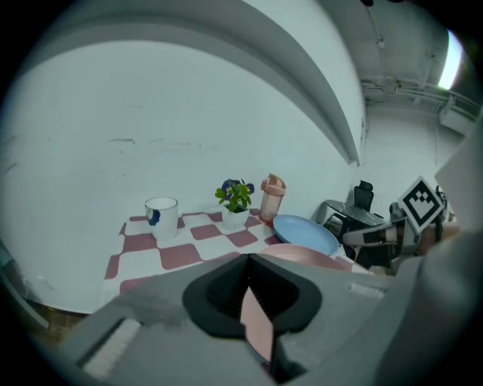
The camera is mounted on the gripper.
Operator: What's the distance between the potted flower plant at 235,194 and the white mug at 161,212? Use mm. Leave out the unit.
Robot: 193
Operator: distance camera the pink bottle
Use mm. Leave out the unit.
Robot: 395
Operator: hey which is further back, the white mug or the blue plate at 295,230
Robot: blue plate
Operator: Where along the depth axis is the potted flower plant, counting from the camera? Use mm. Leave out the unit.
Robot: 323
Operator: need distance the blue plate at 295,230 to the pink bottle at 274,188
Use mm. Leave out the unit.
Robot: 190
